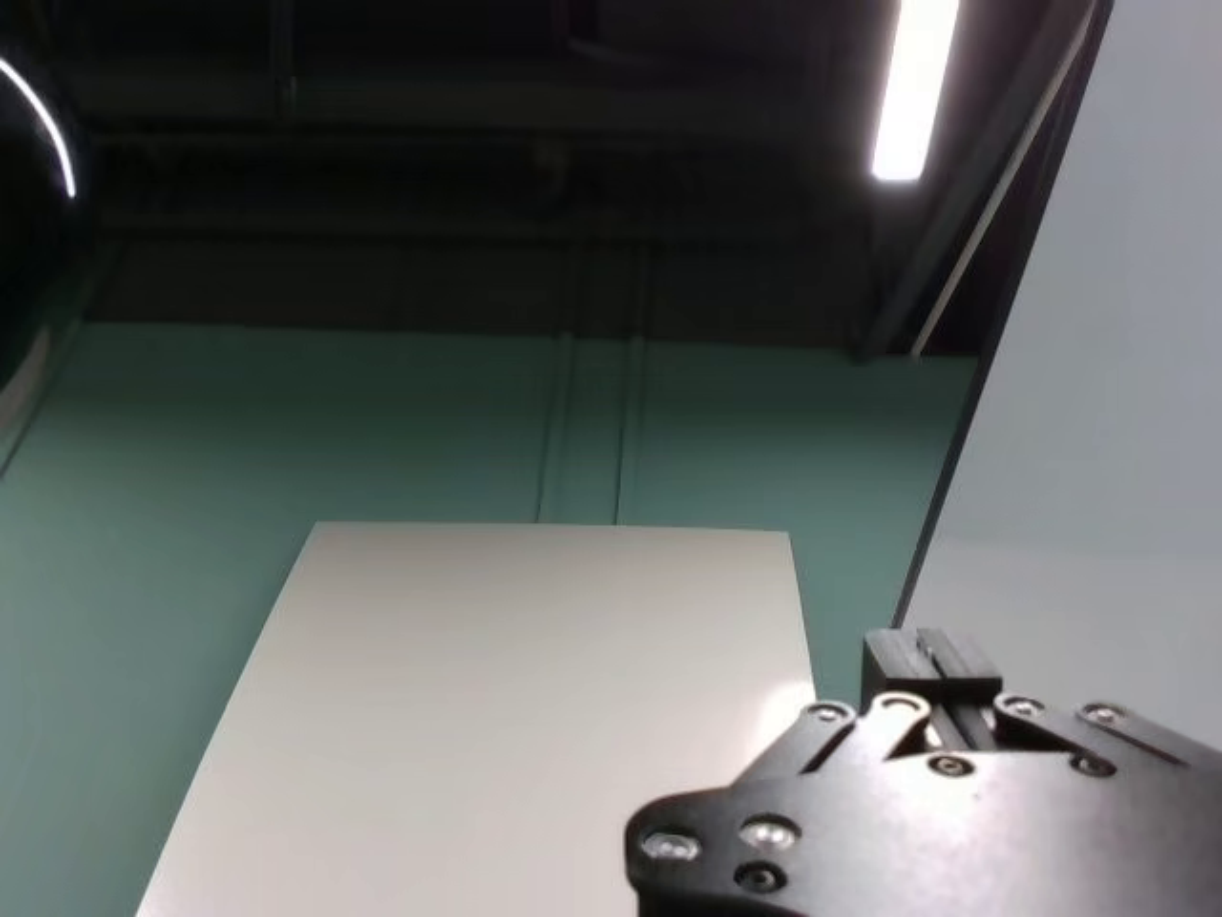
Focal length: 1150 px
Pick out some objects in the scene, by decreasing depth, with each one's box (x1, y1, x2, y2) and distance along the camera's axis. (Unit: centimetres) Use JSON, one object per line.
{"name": "white ceiling light", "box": [873, 0, 959, 181], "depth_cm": 175.9}
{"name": "white panel", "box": [139, 523, 813, 917], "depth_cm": 162.0}
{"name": "white panel", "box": [909, 0, 1222, 745], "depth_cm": 49.3}

